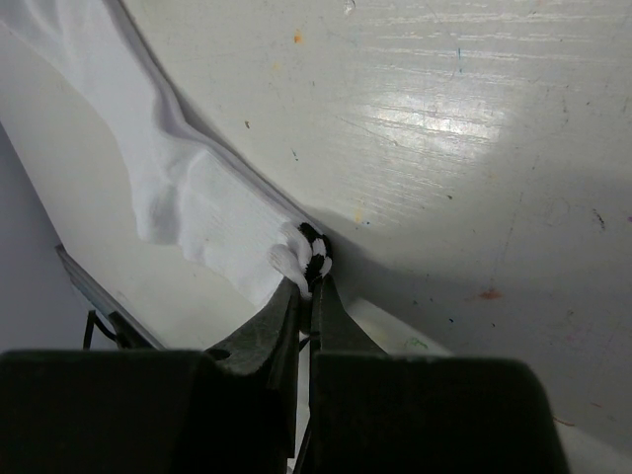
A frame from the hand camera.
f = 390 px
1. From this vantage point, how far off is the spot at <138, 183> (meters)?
0.214 meters.
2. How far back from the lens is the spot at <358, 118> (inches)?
4.4 inches.
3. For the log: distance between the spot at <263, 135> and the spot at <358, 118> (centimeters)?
4.6 centimeters.
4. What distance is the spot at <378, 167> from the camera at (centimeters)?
11.5 centimeters.
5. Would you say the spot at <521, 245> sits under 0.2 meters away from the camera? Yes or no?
Yes.
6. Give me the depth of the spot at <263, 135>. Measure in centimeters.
14.4 centimeters.
